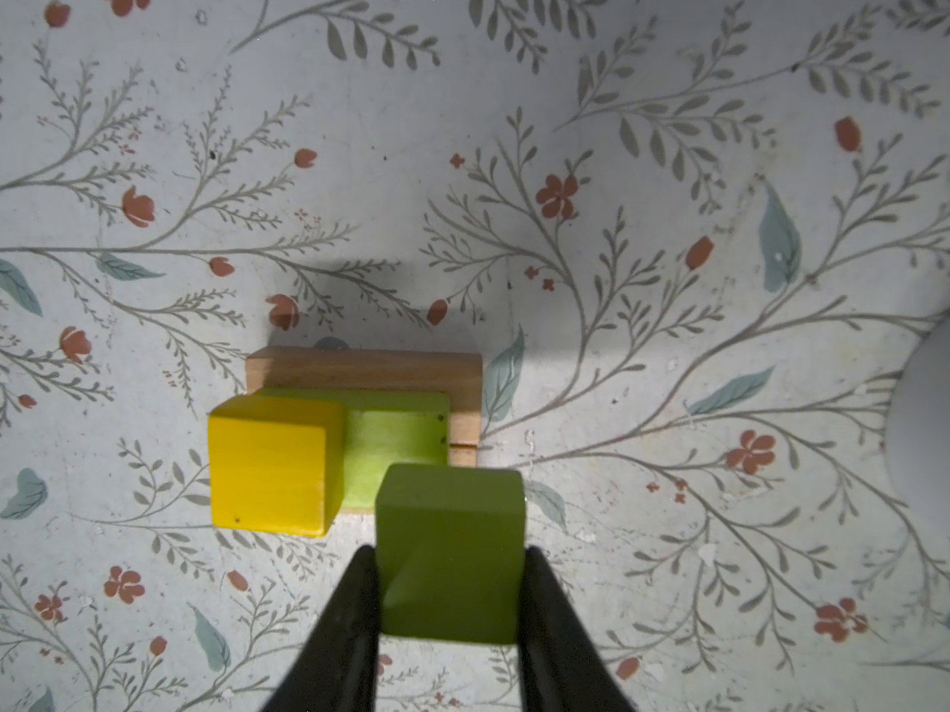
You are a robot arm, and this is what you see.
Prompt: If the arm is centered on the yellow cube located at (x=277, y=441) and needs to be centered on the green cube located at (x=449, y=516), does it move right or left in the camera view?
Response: right

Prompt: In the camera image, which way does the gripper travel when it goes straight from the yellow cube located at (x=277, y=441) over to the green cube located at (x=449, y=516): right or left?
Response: right

